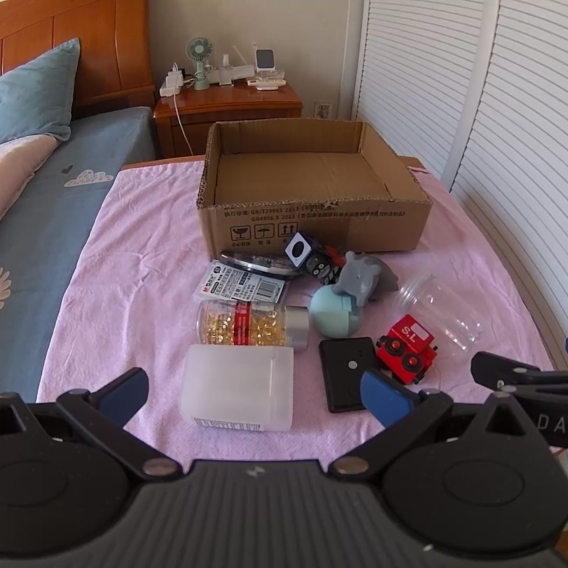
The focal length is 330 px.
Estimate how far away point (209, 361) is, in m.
0.242
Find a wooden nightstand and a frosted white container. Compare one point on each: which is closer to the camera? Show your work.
Wooden nightstand: at (238, 101), depth ~ 90.2 cm
Frosted white container: at (240, 387), depth ~ 22.7 cm
Comparison: 22.7 < 90.2
Closer to the camera: frosted white container
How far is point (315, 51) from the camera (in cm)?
107.8
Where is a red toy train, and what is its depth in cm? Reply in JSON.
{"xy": [406, 350], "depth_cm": 25.9}
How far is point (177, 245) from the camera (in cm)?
38.0
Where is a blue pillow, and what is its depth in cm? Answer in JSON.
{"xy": [29, 101], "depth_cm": 71.0}
